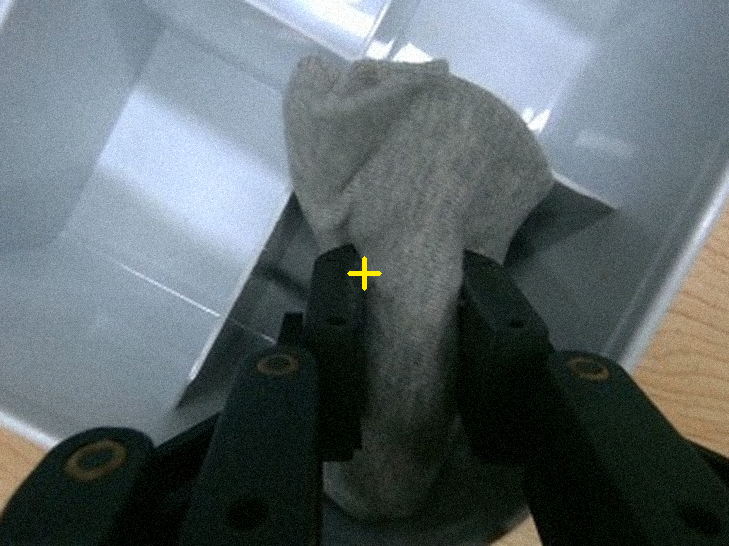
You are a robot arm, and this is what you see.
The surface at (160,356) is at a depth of 11.8 cm.
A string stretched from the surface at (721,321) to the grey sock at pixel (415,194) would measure 13.1 cm.
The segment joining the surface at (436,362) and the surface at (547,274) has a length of 2.9 cm.
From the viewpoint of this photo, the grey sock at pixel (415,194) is 9.1 cm away.
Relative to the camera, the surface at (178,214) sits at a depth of 14.7 cm.
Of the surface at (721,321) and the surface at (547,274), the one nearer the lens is the surface at (547,274).
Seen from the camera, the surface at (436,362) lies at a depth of 8.9 cm.
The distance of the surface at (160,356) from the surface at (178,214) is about 4.8 cm.
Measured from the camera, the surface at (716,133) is 8.2 cm away.
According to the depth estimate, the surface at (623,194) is 10.0 cm from the camera.
